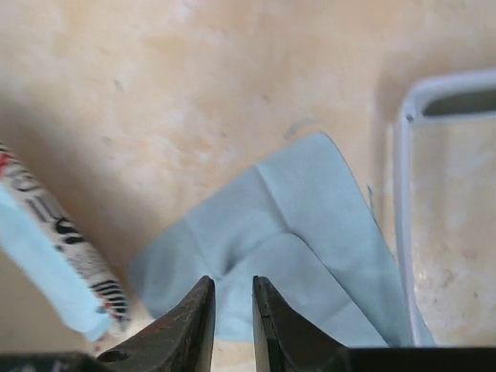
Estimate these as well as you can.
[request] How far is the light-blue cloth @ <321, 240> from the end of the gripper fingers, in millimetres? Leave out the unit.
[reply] 61
